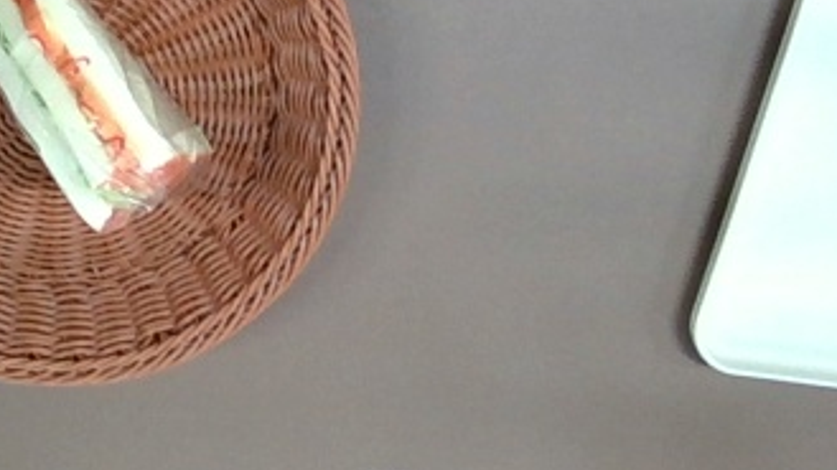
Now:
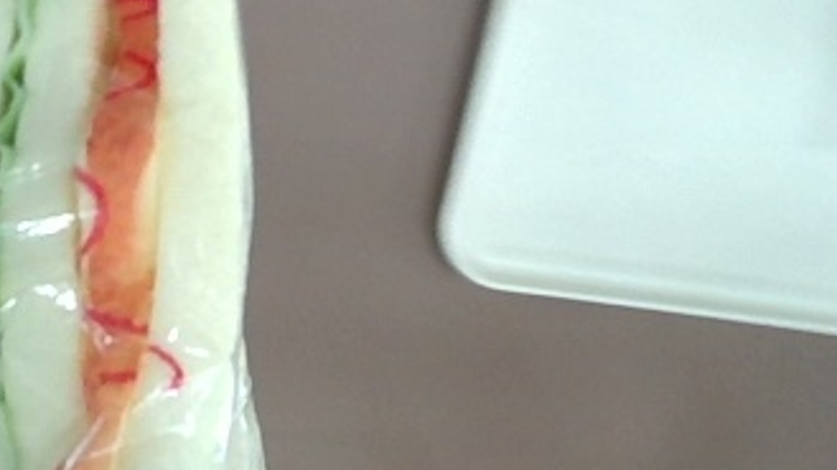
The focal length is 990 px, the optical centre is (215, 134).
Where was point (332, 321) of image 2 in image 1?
[595, 399]
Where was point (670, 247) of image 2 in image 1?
out of view
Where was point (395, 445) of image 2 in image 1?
out of view
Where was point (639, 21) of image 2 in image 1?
out of view
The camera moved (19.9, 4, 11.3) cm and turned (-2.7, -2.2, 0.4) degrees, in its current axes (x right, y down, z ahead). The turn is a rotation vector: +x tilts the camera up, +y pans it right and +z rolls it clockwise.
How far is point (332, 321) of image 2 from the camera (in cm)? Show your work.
Same point in image 1: (595, 399)
Lens distortion: small
With the camera's turn undone = (595, 399) rotated by (2.7, 2.2, -0.4) degrees = (636, 351)
Disparity in x = 636 - 332 = 304 px
Pixels from centre = 636 - 215 = 421 px
Depth = (focal length * move right - pixels from centre * move ahead) / disparity = (990 * 19.9 - 421 * 11.3) / 304 = (19701 - 4757.3) / 304 = 14943.7 / 304 = 49.2 cm
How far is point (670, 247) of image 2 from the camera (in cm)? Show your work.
Same point in image 1: out of view, so can't triangulate
Depth ≈ 47.4 cm
